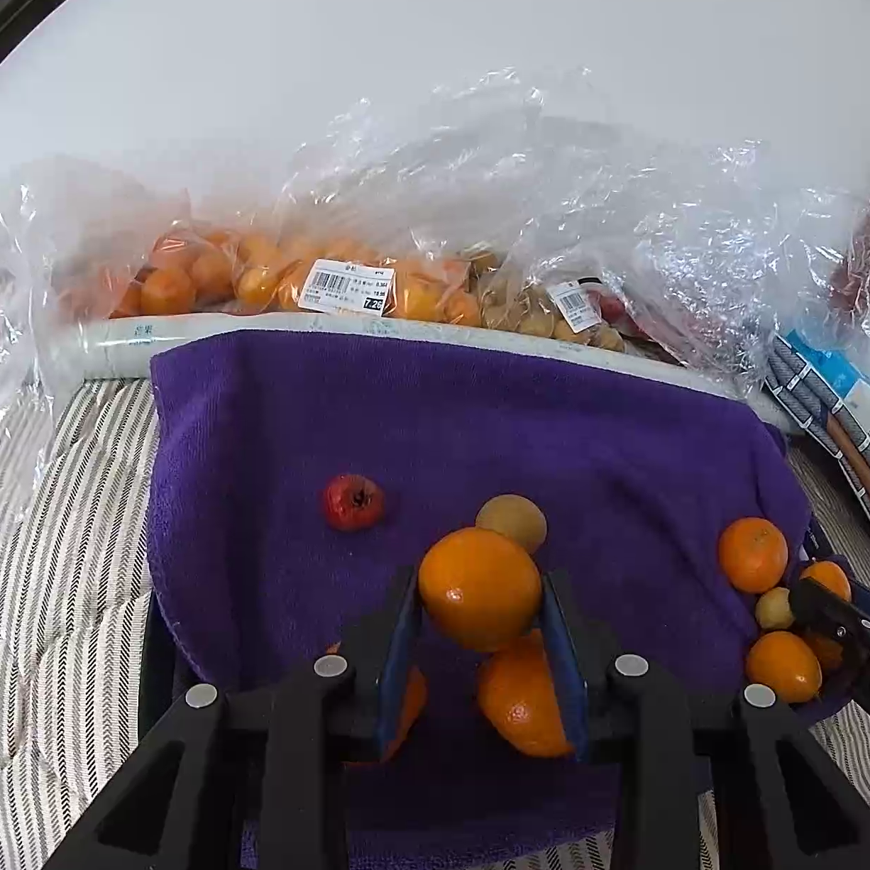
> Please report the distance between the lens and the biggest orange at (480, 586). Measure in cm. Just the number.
10.2
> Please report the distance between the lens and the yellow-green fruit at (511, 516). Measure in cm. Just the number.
16.5
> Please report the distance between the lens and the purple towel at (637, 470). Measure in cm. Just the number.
22.8
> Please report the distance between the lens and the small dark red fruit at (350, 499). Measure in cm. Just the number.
15.3
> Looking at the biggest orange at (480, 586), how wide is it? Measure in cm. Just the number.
3.2
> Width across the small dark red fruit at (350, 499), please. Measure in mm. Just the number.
23
